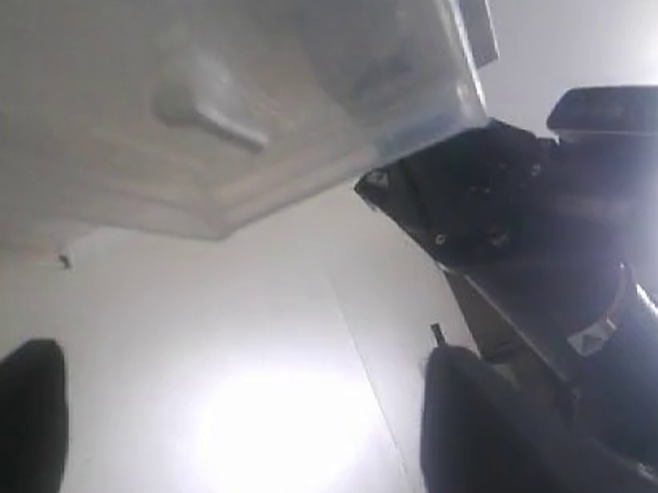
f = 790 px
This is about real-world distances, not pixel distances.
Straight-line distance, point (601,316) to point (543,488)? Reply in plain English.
Straight-line distance, point (601,316) to point (543,488): 0.30 meters.
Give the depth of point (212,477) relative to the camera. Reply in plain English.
The z-distance from the camera to point (212,477) is 0.46 meters.
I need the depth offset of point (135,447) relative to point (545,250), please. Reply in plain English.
Taking point (545,250) as the reference, point (135,447) is farther away by 0.06 meters.
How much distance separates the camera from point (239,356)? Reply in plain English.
The camera sees point (239,356) at a depth of 0.57 meters.
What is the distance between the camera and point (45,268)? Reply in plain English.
The camera sees point (45,268) at a depth of 0.38 meters.
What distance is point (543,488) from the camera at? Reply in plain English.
The estimated depth of point (543,488) from the camera is 0.08 meters.
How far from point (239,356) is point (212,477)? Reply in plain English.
The distance separating point (212,477) and point (239,356) is roughly 0.12 meters.
